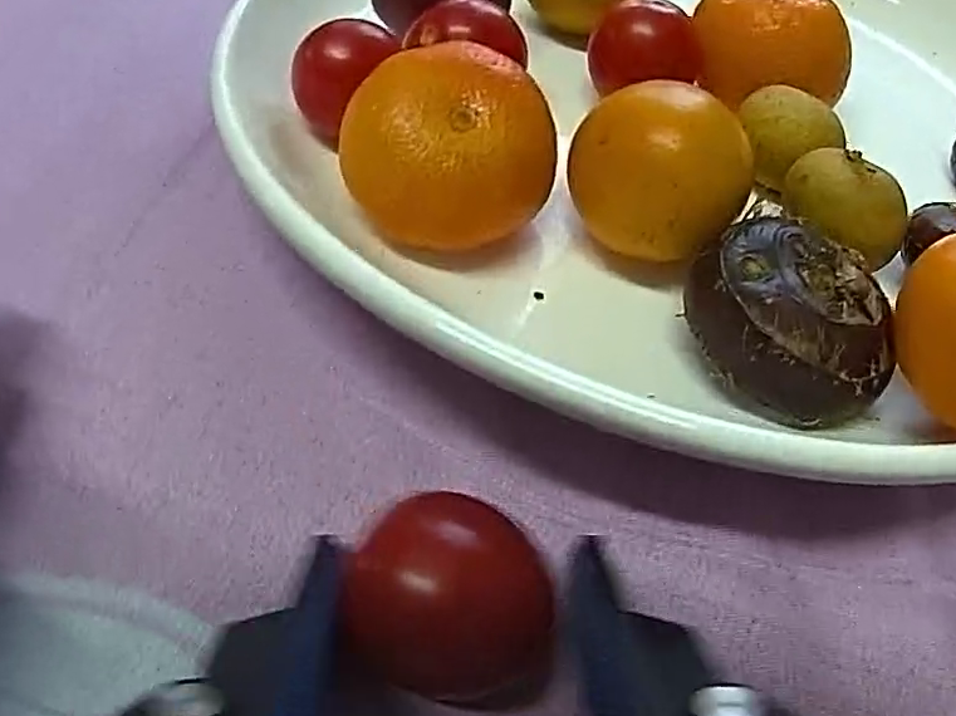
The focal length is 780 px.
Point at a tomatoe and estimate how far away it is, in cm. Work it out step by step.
Location: (445, 604)
Edge pixels: (343, 581), (554, 613)
Apparent size = √((554 - 343)² + (613 - 581)²) = 213 px
Actual size ≈ 3.0 cm
Distance = focal length · actual size / apparent size = 780 · 3.0 / 213 = 11.0 cm
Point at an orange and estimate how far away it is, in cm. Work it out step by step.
Location: (445, 140)
Edge pixels: (340, 170), (553, 125)
Apparent size = √((553 - 340)² + (170 - 125)²) = 218 px
Actual size ≈ 4.2 cm
Distance = focal length · actual size / apparent size = 780 · 4.2 / 218 = 15.0 cm
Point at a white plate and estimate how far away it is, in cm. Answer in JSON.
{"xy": [535, 315], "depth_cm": 15.0}
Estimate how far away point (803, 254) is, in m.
0.130
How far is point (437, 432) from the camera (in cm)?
14.2
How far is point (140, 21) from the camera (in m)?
0.238
